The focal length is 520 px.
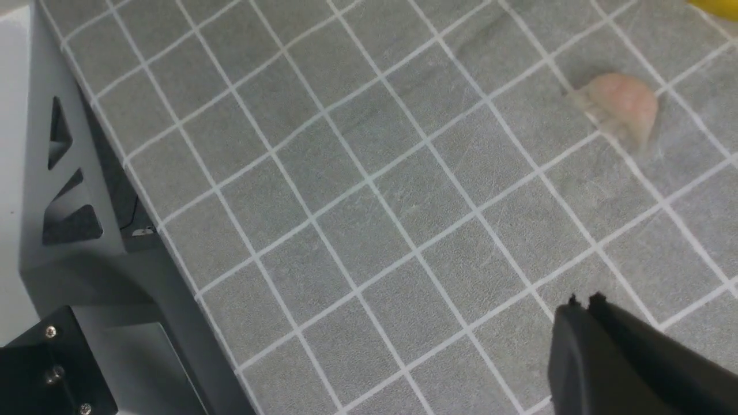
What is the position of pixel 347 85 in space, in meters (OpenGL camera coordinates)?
(-0.019, 0.077, -0.307)

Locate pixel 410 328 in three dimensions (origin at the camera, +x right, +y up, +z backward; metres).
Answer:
(0.016, -0.059, -0.275)

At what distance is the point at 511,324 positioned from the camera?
266 millimetres

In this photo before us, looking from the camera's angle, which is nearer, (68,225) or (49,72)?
(49,72)

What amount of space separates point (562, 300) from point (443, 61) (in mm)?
146

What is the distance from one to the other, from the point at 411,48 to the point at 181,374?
1.293 feet

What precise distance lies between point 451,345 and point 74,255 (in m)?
0.411

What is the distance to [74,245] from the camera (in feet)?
1.674

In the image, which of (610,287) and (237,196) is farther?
(237,196)

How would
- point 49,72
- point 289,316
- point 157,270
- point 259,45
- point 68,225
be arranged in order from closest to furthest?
point 289,316
point 259,45
point 49,72
point 68,225
point 157,270

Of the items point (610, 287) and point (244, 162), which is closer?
point (610, 287)

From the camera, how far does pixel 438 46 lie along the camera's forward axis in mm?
301

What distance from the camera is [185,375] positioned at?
52.5cm

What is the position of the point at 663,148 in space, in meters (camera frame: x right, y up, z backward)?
(0.145, 0.035, -0.269)

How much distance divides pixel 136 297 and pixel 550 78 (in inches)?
18.06

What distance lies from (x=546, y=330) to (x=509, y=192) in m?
0.073

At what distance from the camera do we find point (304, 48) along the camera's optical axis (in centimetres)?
31.6

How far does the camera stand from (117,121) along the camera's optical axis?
13.01 inches

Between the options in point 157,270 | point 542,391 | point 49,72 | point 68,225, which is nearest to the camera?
point 542,391

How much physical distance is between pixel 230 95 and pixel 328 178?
0.274 feet

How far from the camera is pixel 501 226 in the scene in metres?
0.276

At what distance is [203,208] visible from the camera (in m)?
0.310

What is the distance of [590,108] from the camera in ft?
0.912
